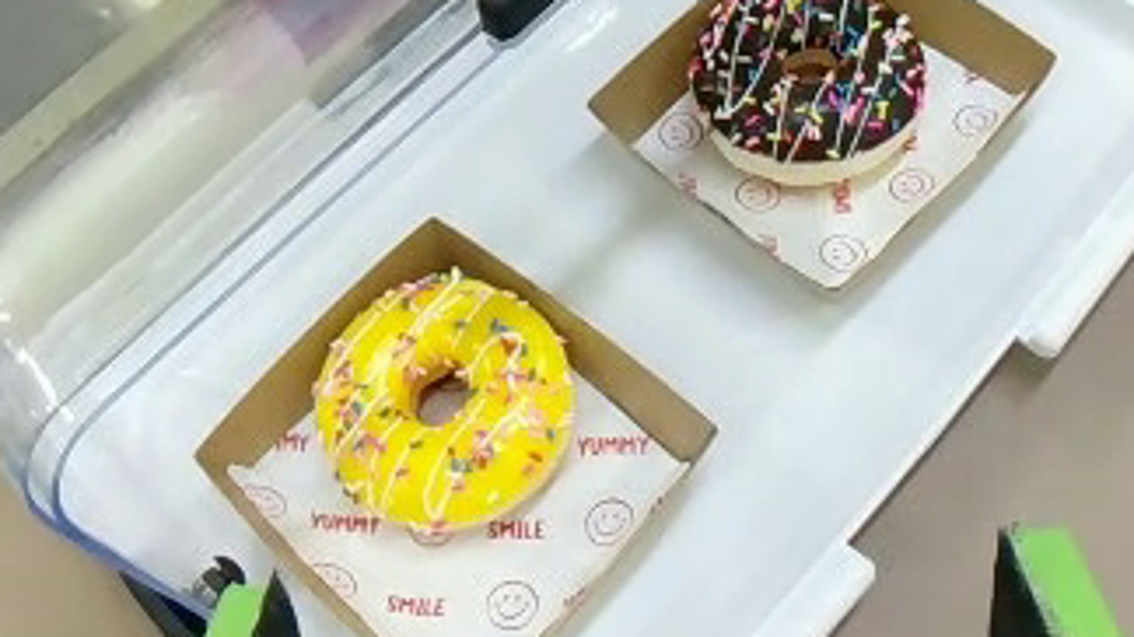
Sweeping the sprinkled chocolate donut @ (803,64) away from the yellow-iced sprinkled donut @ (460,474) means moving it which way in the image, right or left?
right
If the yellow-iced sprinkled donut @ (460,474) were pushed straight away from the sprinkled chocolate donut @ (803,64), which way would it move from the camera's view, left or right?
left
